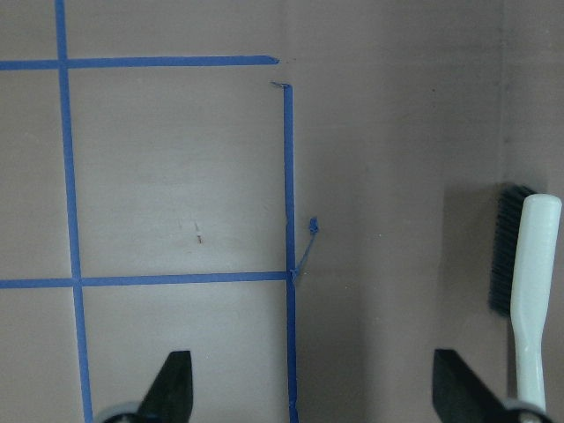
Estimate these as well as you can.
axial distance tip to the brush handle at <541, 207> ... 10 inches
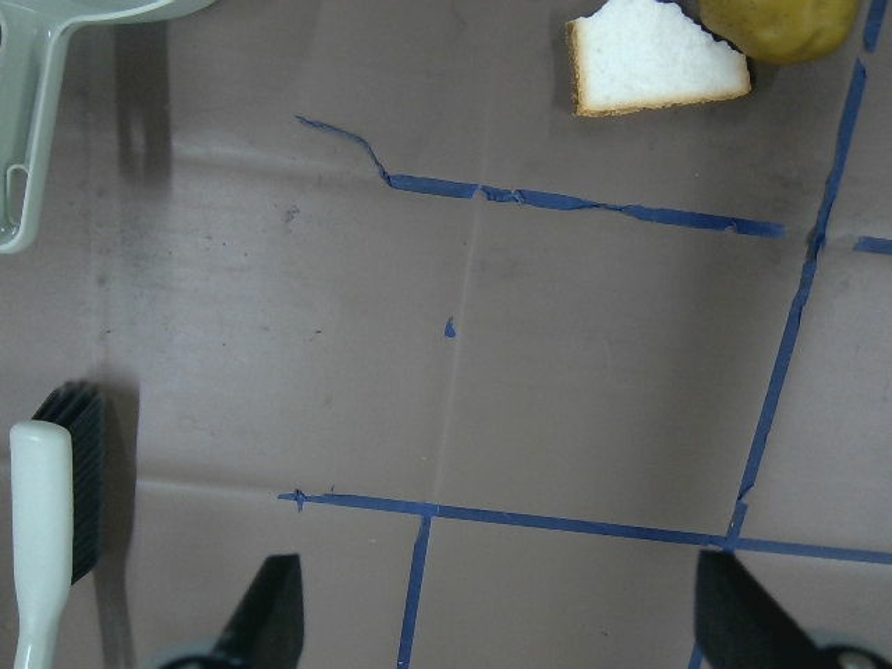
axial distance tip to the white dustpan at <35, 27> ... 8 inches
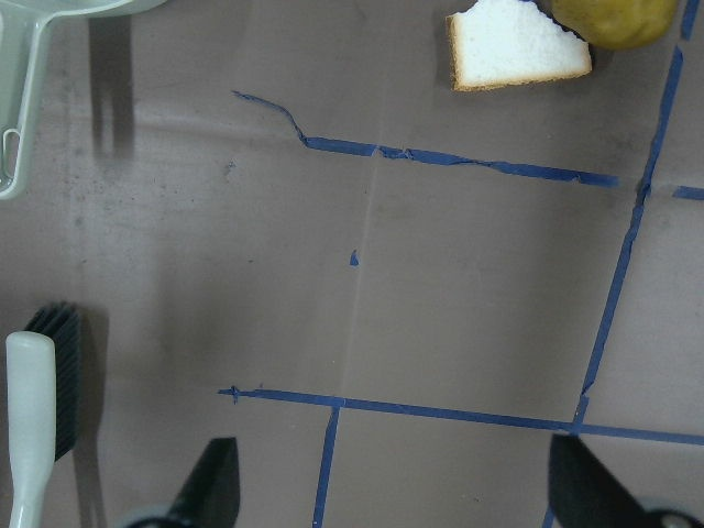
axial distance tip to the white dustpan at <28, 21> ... 8 inches
